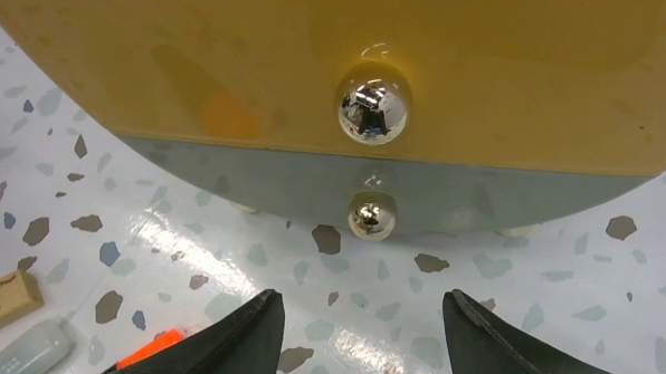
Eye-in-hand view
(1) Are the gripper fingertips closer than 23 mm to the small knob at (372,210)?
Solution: nope
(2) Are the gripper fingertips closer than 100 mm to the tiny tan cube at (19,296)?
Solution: nope
